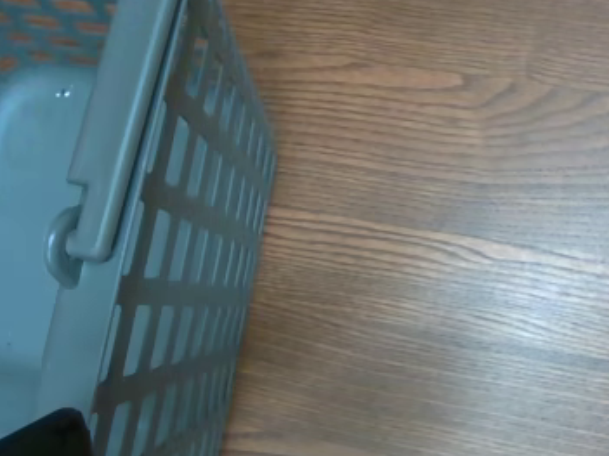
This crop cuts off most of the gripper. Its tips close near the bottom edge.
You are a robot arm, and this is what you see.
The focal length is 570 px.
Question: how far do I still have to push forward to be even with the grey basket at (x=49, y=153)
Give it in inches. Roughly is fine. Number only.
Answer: 14

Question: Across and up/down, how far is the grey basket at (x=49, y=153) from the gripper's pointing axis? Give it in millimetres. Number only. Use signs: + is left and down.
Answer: (260, 59)

